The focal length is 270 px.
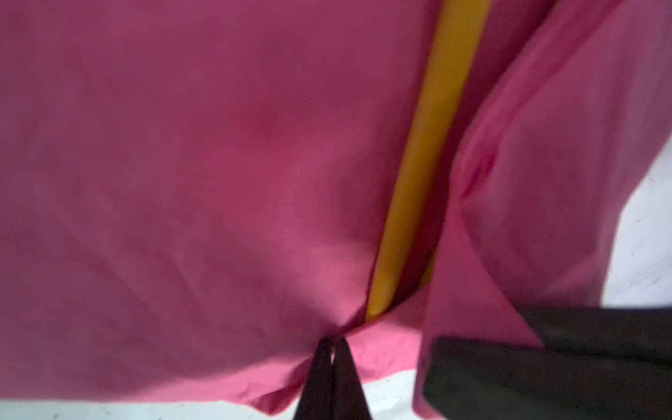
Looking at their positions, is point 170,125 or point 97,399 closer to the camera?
point 170,125

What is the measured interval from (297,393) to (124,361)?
6.1 centimetres

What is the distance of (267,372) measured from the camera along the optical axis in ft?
0.29

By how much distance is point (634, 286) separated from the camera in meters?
0.18

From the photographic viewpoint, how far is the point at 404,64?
48 millimetres

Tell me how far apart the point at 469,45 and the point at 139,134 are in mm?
57

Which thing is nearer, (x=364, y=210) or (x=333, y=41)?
(x=333, y=41)

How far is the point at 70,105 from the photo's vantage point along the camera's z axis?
38 mm

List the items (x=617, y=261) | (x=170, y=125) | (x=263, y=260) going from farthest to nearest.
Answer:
(x=617, y=261), (x=263, y=260), (x=170, y=125)

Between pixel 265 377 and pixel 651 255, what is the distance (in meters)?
0.22

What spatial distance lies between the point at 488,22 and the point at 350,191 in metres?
0.04

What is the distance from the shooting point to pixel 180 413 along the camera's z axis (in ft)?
0.31

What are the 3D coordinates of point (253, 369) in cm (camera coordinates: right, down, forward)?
(-2.6, 4.6, 8.5)

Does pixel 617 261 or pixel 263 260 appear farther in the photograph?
pixel 617 261

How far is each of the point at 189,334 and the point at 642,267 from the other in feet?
0.81

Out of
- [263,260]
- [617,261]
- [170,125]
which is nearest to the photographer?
[170,125]

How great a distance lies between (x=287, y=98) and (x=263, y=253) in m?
0.03

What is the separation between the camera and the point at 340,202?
0.202 ft

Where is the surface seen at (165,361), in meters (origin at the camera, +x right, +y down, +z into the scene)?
(-0.044, 0.036, 0.070)

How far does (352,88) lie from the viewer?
1.91 inches

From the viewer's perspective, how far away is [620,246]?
13.8cm

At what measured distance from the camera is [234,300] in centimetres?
6.7

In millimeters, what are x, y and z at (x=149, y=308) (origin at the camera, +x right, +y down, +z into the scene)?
(-41, 20, 60)
